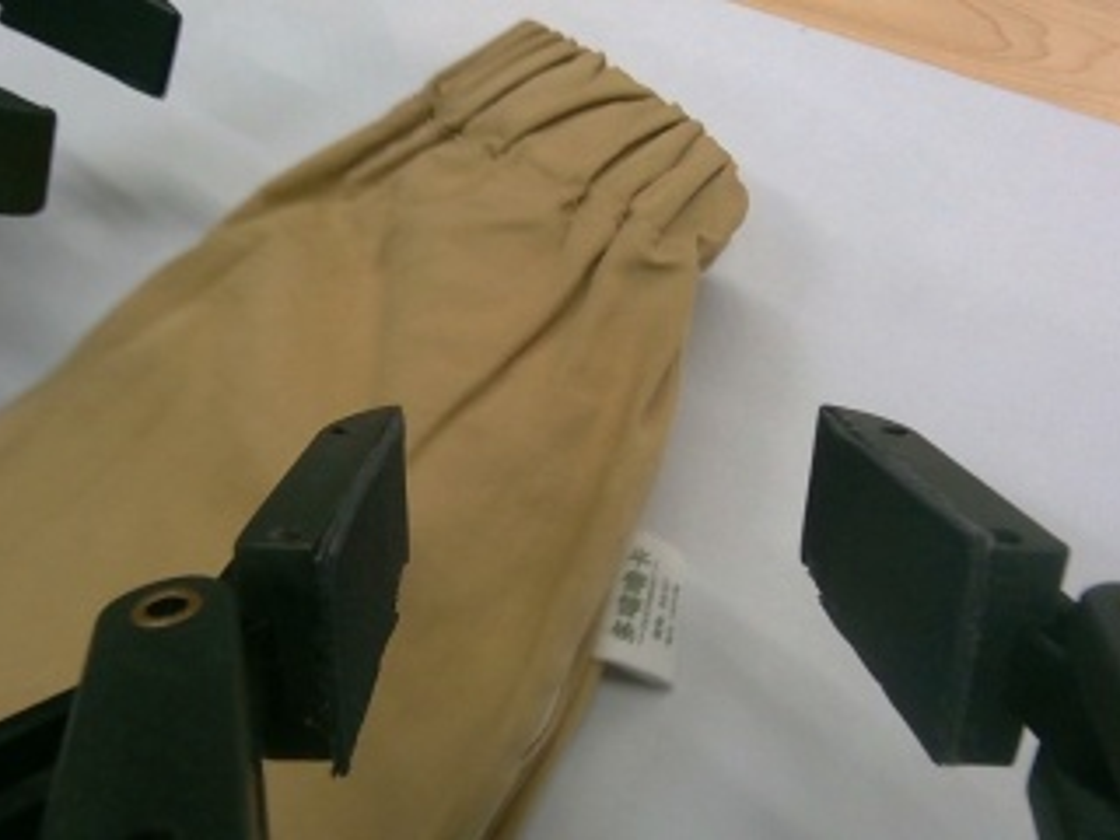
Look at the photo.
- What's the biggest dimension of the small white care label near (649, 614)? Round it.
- ~1 inch
